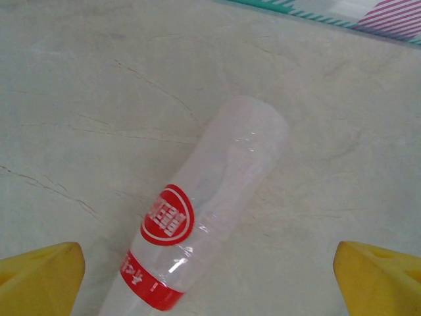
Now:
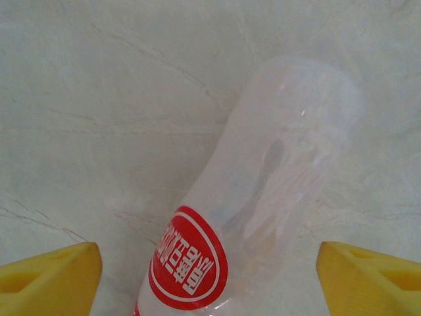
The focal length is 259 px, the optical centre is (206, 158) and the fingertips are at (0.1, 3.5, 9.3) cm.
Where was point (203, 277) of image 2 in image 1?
[178, 225]
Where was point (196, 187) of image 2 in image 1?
[178, 173]
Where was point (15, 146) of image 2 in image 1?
[49, 137]
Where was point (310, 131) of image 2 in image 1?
[255, 144]
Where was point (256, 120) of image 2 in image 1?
[222, 135]
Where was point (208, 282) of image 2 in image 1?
[181, 227]
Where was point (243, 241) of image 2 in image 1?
[205, 209]
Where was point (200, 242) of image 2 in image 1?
[178, 204]
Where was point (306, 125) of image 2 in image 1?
[253, 141]
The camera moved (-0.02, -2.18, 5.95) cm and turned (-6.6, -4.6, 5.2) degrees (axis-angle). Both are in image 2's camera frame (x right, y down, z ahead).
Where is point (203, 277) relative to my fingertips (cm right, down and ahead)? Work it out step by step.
Match in image 1: (178, 225)
Lens distortion: small
Corrected for the turn = (178, 225) rotated by (6.6, 4.6, -5.2) degrees = (204, 195)
Shift in y = 195 - 277 = -82 px
Pixels from centre = 195 - 158 = 37 px
Depth = (focal length * move down - pixels from centre * move ahead) / shift = (259 * (-2.18) - 37 * 5.95) / (-82) = (-564.62 - 220.15) / (-82) = -784.77 / (-82) = 9.6 cm
Right of the camera = (x - centre x) * depth / focal length = (203 - 206) * 9.6 / 259 = -0.1 cm
Down from the camera = (y - centre y) * depth / focal length = (277 - 158) * 9.6 / 259 = 4.4 cm
Offset = (right, down, depth) - fingertips = (-0.1, 4.4, 9.6) - (0.1, 3.5, 9.3) = (-0.2, 0.9, 0.3) cm
Between the fingers? yes
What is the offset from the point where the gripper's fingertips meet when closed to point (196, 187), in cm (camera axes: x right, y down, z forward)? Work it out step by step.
Match in image 1: (178, 173)
Lens distortion: small
Corrected for the turn = (178, 173) rotated by (6.6, 4.6, -5.2) degrees = (199, 145)
Shift in y = 145 - 187 = -42 px
Pixels from centre = 145 - 158 = -13 px
Depth = (focal length * move down - pixels from centre * move ahead) / shift = (259 * (-2.18) - (-13) * 5.95) / (-42) = (-564.62 - (-77.35)) / (-42) = -487.27 / (-42) = 11.6 cm
Right of the camera = (x - centre x) * depth / focal length = (196 - 206) * 11.6 / 259 = -0.4 cm
Down from the camera = (y - centre y) * depth / focal length = (187 - 158) * 11.6 / 259 = 1.3 cm
Offset = (right, down, depth) - fingertips = (-0.4, 1.3, 11.6) - (0.1, 3.5, 9.3) = (-0.5, -2.2, 2.3) cm
Between the fingers? no
